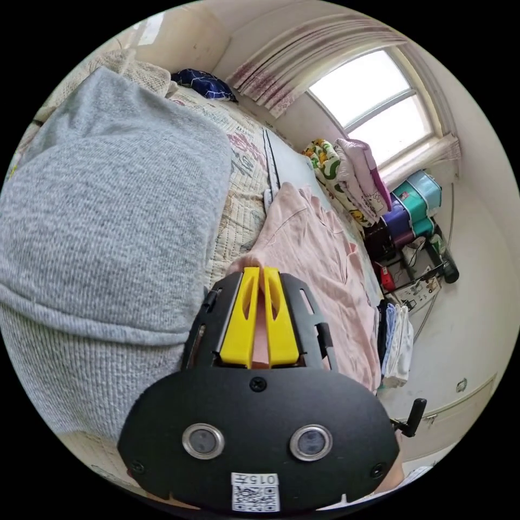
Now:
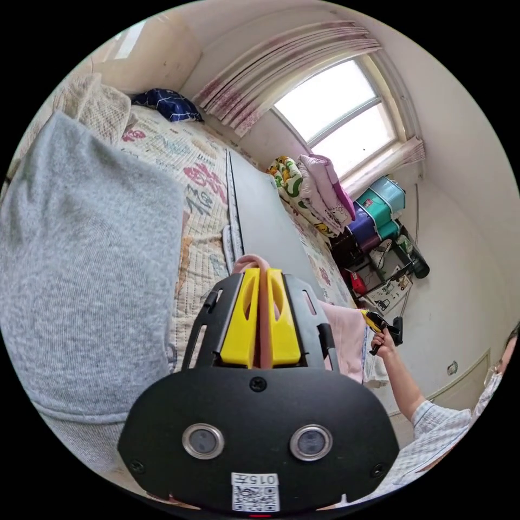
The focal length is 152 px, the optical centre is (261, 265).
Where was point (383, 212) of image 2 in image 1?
[419, 206]
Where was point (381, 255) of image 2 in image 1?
[413, 253]
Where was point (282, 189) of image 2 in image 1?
[318, 170]
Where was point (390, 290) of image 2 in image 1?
[418, 291]
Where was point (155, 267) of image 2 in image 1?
[209, 172]
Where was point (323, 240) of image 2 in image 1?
[357, 228]
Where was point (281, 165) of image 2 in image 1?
[317, 147]
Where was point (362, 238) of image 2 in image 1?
[396, 232]
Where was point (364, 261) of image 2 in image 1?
[395, 256]
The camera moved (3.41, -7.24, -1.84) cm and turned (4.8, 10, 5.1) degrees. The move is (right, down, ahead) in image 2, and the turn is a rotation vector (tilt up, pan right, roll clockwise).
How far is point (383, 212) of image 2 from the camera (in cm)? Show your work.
In image 1: (419, 206)
Lens distortion: too large to triangulate
Depth ≈ 181.8 cm
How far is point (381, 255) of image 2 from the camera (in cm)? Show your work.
In image 1: (413, 253)
Lens distortion: too large to triangulate
Depth ≈ 208.0 cm
